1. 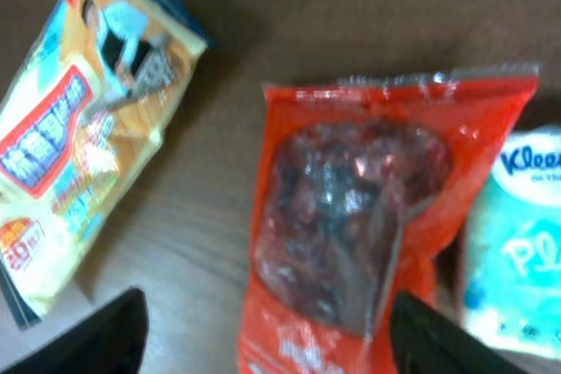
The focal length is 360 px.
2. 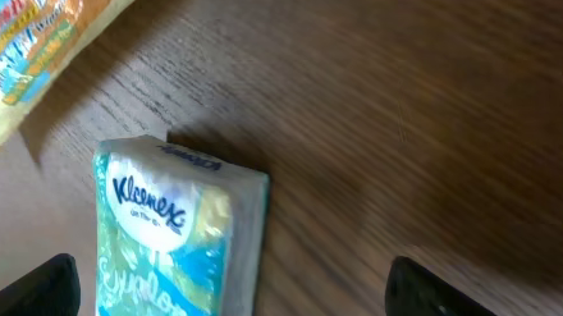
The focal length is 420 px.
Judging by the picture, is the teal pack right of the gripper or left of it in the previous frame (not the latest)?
Right
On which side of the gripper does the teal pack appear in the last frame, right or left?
Left
